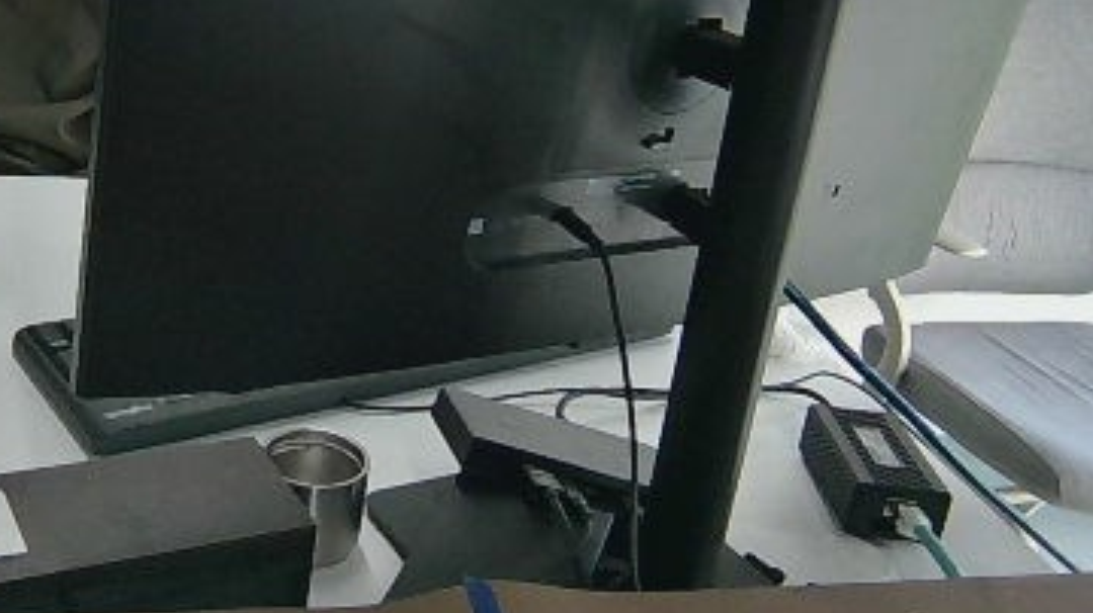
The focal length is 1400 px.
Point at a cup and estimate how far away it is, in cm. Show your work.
Location: (323, 465)
Edge pixels: (306, 429), (354, 547)
Apparent size = √((354 - 306)² + (547 - 429)²) = 127 px
Real size ≈ 6.7 cm
Distance from the camera = focal length · real size / apparent size = 1400 · 6.7 / 127 = 73.9 cm
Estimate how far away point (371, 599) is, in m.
0.703
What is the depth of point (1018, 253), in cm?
188.6
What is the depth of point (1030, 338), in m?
1.839
